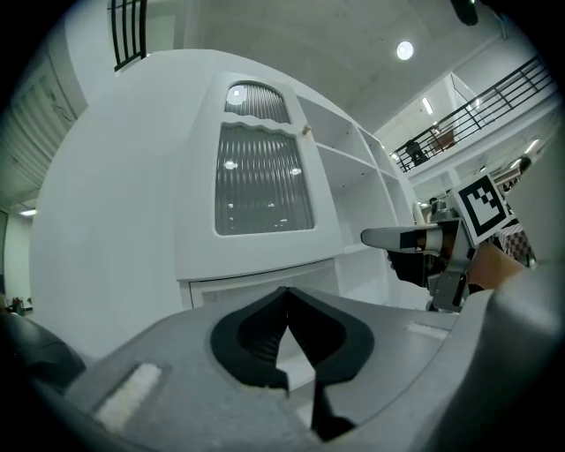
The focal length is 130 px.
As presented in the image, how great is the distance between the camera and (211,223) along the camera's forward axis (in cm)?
18.0

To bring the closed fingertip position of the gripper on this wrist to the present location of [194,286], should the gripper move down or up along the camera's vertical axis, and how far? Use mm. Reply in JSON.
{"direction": "down", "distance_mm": 36}

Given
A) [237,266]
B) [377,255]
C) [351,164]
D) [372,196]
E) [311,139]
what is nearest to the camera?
[237,266]

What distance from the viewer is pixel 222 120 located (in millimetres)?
229

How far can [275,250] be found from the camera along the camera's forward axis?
0.682 feet

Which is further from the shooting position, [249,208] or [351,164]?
[351,164]

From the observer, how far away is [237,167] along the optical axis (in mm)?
227

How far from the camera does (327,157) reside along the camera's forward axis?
1.368 feet

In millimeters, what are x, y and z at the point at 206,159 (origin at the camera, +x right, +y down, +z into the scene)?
(-133, -112, 198)

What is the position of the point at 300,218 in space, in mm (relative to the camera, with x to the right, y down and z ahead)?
(33, -11, 251)

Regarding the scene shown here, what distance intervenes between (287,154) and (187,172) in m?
0.207

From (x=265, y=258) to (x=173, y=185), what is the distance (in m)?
0.446

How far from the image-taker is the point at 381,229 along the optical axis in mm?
147

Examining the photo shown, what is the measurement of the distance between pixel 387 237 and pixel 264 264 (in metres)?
0.172

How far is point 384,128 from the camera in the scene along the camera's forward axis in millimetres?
3580

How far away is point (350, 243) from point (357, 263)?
12.4cm

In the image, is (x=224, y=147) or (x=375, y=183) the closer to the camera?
(x=224, y=147)

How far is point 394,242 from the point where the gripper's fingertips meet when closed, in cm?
13.0

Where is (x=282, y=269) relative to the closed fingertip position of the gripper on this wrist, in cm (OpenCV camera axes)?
(-1.0, 2.4, 11.0)

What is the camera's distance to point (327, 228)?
0.261 m

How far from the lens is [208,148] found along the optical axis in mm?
204

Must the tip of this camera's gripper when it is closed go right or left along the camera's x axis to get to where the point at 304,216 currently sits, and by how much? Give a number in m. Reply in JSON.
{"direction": "right", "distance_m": 0.032}

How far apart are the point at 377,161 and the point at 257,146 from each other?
0.848 meters

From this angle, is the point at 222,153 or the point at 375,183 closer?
the point at 222,153

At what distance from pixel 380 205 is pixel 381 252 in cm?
43.1

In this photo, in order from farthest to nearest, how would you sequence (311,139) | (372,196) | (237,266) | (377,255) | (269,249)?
1. (377,255)
2. (372,196)
3. (311,139)
4. (269,249)
5. (237,266)

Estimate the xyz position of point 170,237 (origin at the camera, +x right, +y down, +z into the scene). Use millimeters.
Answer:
(-356, 44, 347)
